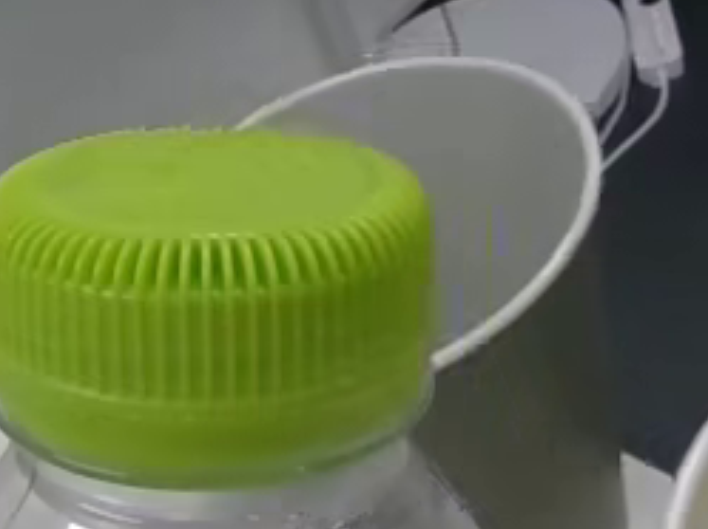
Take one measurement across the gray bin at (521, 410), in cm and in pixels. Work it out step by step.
Actual size ≈ 23.7 cm
Edges: (389, 65), (624, 500)
Size in the image = √((624 - 389)² + (500 - 65)²) = 494 px
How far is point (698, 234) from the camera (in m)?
1.688
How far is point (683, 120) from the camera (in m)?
1.873
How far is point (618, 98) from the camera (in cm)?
199.5
